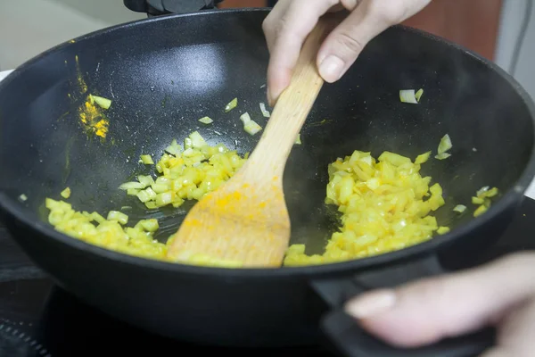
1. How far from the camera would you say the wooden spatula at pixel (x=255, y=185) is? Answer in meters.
0.447
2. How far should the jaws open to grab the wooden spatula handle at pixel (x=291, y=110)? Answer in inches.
0.7
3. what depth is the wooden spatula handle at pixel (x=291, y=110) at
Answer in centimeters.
46.0
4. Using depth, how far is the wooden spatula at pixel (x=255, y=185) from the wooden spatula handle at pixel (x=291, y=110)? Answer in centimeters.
4.7
